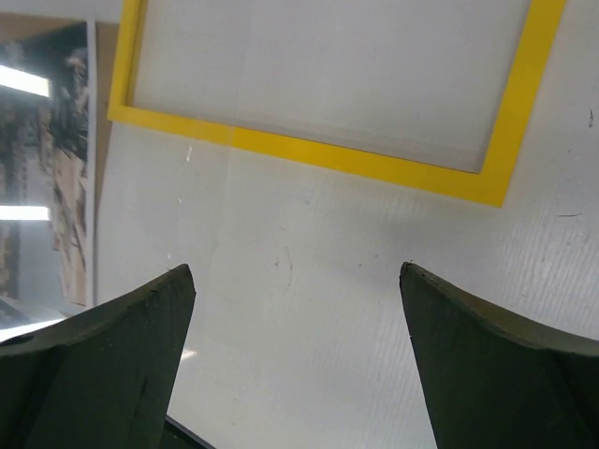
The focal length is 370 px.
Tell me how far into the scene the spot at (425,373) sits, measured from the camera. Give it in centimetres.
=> 12.2cm
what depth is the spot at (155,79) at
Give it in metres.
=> 0.425m
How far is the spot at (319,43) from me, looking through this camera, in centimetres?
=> 33.4cm
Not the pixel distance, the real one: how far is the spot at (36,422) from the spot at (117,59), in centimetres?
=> 48.8cm
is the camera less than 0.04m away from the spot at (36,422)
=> no
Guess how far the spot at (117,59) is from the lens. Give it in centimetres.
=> 44.6cm
